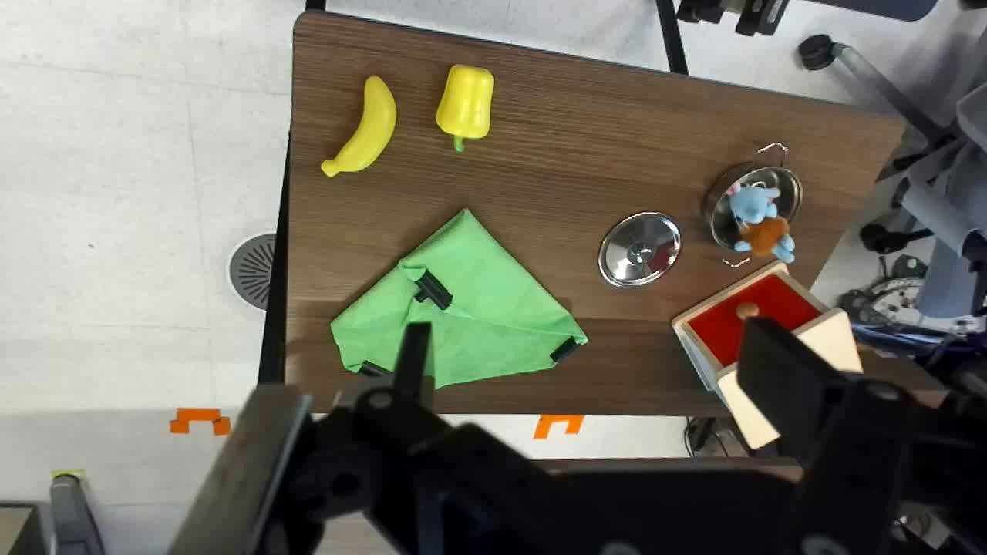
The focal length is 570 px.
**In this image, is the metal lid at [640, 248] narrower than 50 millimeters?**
no

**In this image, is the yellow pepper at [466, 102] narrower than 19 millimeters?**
no

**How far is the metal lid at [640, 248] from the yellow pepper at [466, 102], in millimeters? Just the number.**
259

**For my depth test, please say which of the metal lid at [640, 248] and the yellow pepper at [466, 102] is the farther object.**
metal lid

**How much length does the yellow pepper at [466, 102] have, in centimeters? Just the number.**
7.7

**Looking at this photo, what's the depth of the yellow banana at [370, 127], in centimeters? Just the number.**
48.9

